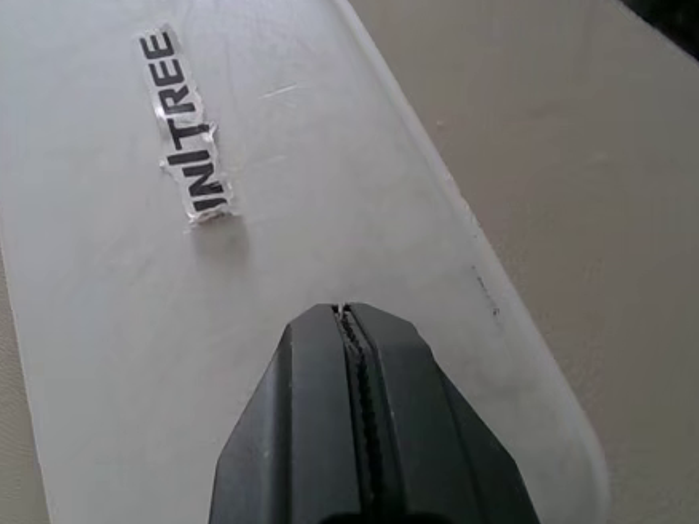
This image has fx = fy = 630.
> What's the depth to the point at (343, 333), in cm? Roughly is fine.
Approx. 8 cm
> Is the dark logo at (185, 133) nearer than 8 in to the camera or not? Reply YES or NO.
YES
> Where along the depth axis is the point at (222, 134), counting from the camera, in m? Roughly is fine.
Approx. 0.12 m
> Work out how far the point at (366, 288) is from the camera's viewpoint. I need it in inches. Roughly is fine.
Approx. 4 in
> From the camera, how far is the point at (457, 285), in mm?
Approx. 108 mm
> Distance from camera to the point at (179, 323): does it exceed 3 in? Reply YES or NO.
YES
